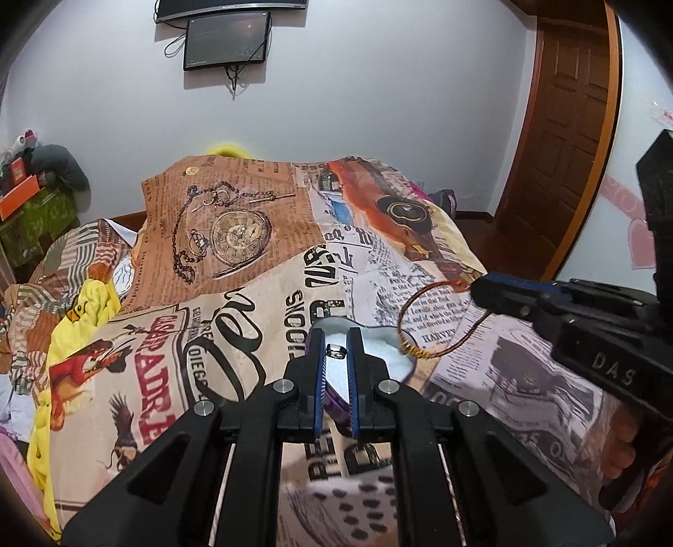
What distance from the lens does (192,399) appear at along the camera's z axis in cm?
18.6

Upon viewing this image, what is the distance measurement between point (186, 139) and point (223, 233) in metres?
0.972

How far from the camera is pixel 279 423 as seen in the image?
6.6cm

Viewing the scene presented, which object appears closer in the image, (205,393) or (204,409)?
(204,409)

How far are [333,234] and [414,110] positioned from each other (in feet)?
4.291

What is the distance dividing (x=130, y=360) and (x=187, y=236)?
30.6 cm

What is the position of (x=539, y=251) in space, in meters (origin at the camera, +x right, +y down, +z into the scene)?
(1.516, -0.144, 1.495)

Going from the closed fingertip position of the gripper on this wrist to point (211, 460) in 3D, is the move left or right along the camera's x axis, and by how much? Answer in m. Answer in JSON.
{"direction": "left", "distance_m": 0.034}

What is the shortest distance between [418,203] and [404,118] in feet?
3.179

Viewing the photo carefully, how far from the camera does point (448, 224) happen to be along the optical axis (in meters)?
0.666

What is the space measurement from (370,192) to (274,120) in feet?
2.682

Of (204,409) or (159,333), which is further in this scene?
(159,333)

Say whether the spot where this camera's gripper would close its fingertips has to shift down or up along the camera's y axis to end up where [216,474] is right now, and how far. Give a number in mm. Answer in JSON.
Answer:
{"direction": "down", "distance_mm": 23}

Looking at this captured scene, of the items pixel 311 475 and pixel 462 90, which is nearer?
pixel 311 475

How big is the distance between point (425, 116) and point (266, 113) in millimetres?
939

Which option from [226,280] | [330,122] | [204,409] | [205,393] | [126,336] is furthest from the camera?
[330,122]

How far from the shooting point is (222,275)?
0.437 meters

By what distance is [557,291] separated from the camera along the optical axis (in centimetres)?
10.4

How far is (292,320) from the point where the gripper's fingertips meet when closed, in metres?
0.141

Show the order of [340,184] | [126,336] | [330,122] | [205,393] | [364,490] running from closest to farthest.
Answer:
[364,490]
[205,393]
[126,336]
[340,184]
[330,122]

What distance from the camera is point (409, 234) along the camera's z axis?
24.32 inches

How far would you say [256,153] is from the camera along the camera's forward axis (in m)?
1.217

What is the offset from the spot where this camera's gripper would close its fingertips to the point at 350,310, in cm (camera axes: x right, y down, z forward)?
(1.5, 0.9, 15.9)

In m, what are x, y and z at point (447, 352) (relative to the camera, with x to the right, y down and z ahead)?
(0.118, 0.087, 0.249)

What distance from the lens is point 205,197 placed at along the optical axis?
1.566 feet

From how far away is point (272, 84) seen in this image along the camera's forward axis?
3.281 feet

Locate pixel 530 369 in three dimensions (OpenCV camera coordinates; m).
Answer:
(0.221, 0.113, 0.219)
